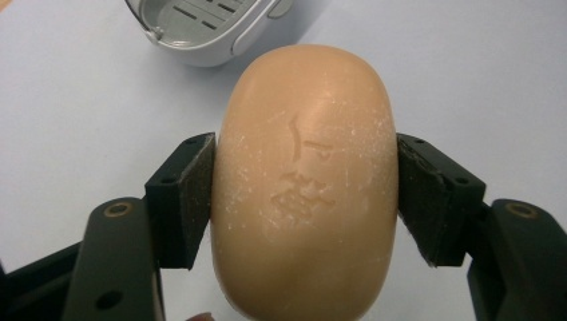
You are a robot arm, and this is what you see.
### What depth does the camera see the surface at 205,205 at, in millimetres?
Around 89 millimetres.

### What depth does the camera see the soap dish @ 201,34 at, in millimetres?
Around 183 millimetres.

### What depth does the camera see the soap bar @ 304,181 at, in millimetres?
Around 76 millimetres.

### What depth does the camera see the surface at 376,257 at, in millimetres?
Around 82 millimetres.

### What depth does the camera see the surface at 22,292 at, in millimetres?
Around 64 millimetres.

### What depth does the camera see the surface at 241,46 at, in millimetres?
Around 178 millimetres.

